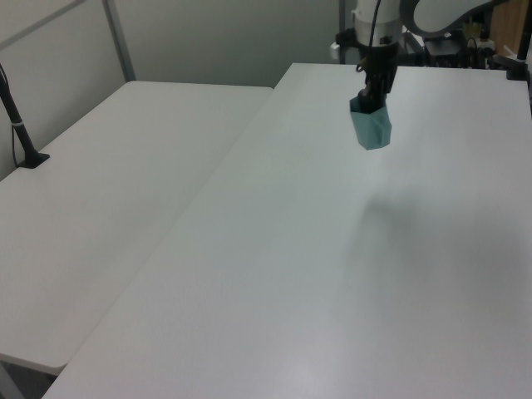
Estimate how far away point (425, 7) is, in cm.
80.8
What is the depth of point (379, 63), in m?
0.99
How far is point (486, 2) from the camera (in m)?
0.80
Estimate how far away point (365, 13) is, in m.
0.93
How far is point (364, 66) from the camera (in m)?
1.01
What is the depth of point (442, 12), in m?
0.81
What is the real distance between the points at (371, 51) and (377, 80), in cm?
6.2
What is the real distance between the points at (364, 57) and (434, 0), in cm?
21.6
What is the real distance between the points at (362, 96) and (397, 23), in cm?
15.8
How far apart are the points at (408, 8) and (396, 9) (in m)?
0.10
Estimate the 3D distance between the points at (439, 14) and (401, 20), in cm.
14.1
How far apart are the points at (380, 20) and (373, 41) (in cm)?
4.4
